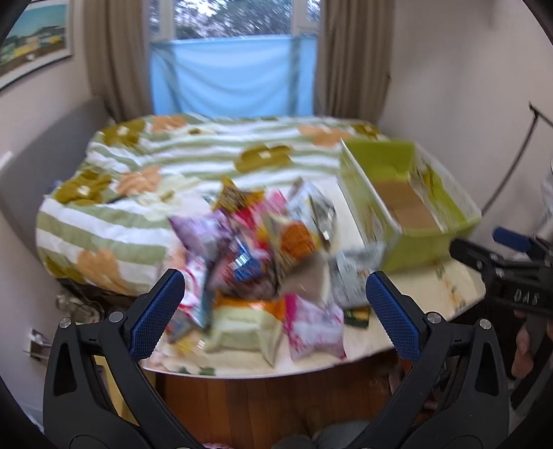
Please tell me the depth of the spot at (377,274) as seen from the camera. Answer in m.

0.108 meters

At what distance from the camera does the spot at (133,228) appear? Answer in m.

0.684 meters

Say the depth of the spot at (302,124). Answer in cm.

117.6 centimeters

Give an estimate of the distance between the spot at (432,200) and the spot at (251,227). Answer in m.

0.472 meters

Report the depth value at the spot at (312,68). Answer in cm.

131.1 centimeters

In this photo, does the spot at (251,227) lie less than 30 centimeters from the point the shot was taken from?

no

